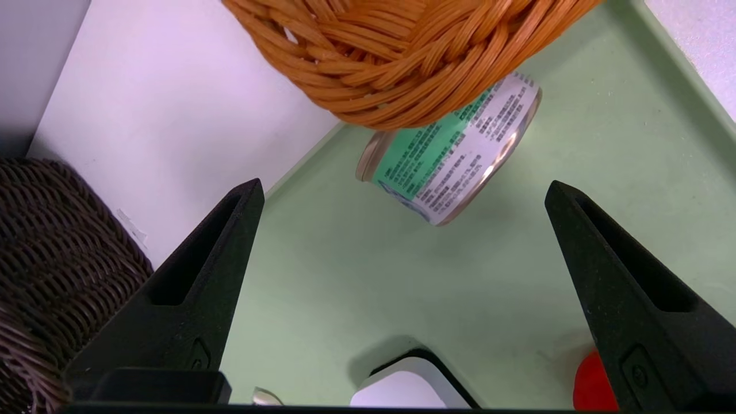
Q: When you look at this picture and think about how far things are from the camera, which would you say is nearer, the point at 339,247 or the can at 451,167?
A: The can at 451,167.
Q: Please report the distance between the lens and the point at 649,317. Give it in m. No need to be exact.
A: 0.07 metres.
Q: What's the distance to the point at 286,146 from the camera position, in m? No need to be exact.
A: 0.21 metres.
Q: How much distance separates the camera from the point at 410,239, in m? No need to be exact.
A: 0.20 metres.
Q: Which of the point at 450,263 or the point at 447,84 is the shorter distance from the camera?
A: The point at 447,84.
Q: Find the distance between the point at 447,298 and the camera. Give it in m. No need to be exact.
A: 0.20 metres.
